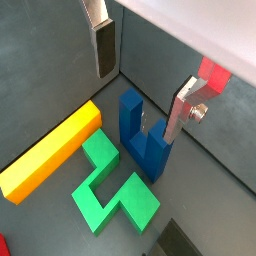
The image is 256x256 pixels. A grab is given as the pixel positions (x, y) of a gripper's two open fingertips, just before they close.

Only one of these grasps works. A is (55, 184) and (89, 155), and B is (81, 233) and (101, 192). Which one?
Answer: B

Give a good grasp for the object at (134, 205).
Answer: [[79, 223], [102, 197]]

